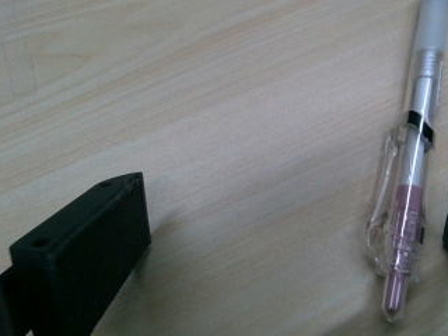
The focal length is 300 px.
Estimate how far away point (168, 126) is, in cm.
11.8
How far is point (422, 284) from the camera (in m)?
0.096
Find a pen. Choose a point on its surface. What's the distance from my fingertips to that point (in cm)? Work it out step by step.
Where the fingertips would meet: at (296, 185), depth ≈ 11.2 cm
Pen: at (408, 203), depth ≈ 10.0 cm
Forward = object depth − fingertip depth = 10.0 − 11.2 = -1.2 cm
Right of the fingertips ≈ 3.6 cm
Down from the fingertips ≈ 0.5 cm
Straight-line distance = √(forward² + right² + down²) = √((-1.2)² + 3.6² + 0.5²) = 3.8 cm
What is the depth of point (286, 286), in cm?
9.6
